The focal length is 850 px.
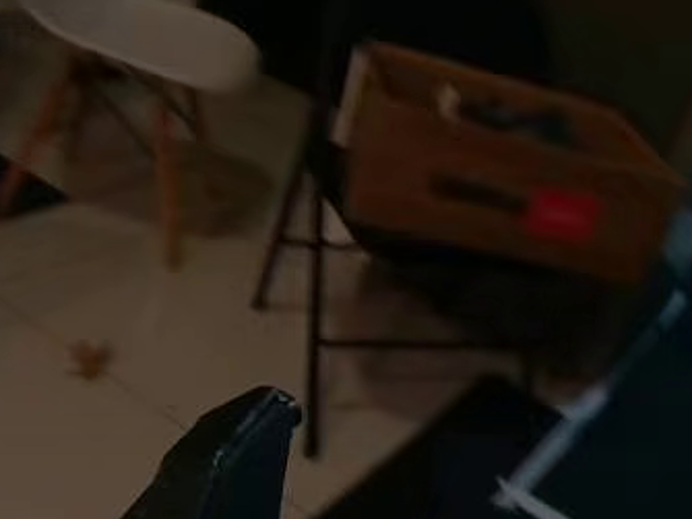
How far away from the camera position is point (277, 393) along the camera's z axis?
105 mm

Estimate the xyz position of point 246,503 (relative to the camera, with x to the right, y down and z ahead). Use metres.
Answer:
(-0.010, 0.026, 0.090)

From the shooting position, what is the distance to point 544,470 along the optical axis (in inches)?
52.74

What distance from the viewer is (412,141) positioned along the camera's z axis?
3.410 feet

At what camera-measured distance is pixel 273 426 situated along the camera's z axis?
0.101m

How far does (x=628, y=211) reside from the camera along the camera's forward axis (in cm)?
109.2

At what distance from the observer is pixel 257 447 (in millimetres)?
94

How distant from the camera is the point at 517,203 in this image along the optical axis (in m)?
1.080

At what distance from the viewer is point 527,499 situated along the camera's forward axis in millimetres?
1271

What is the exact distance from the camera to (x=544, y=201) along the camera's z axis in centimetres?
107.9

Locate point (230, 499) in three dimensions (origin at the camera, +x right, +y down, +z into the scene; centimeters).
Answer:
(-1.1, 2.4, 8.5)

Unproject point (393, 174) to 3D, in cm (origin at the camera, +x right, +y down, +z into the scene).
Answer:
(6.1, -10.6, 106.0)
